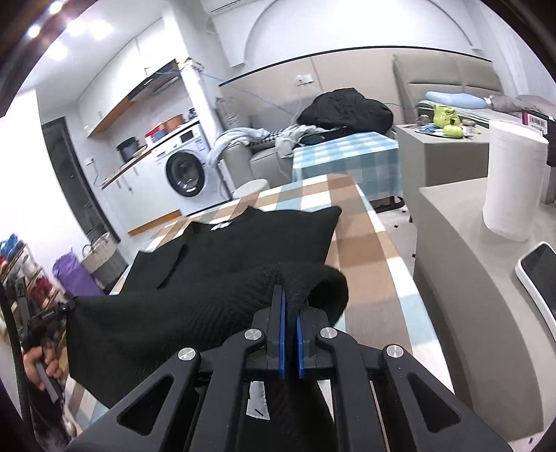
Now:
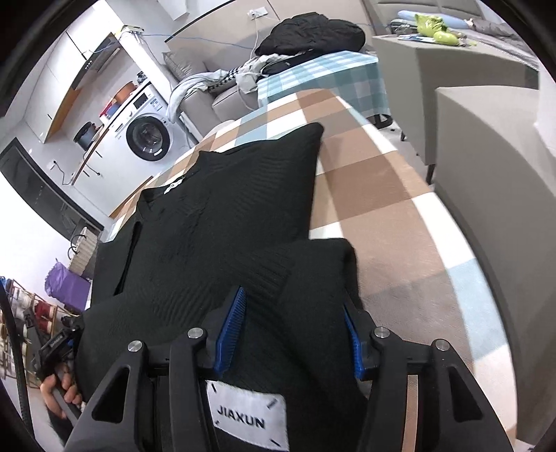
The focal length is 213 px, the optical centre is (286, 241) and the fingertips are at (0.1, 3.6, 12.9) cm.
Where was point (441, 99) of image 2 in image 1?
[420, 196]
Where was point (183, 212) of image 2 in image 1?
[229, 248]
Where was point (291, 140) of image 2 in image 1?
[318, 216]
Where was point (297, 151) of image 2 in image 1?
[321, 224]
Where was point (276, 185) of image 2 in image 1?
[306, 242]
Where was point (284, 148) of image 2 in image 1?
[313, 220]
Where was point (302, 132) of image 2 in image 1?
[327, 211]
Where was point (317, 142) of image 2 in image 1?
[335, 220]
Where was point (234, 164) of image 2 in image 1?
[274, 222]
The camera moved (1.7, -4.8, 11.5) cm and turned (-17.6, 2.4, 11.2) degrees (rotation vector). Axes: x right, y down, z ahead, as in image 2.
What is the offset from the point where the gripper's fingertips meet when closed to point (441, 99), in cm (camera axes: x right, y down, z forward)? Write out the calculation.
In image 1: (420, 196)
Lens distortion: too large to triangulate
Depth by eye ≈ 13.5 cm
Right of the camera ≈ 15.6 cm
Down from the camera ≈ -14.4 cm
Offset = (right, down, depth) - fingertips = (15.6, -14.4, 13.5) - (0.1, 3.6, 12.9) = (15.5, -18.0, 0.6) cm
Between the fingers? no
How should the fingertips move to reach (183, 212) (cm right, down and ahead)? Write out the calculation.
In image 1: (229, 248)
Lens distortion: too large to triangulate
Depth by eye ≈ 27.1 cm
Right of the camera ≈ -14.5 cm
Down from the camera ≈ -3.9 cm
Offset = (right, down, depth) - fingertips = (-14.5, -3.9, 27.1) - (0.1, 3.6, 12.9) = (-14.6, -7.5, 14.2) cm
Between the fingers? no
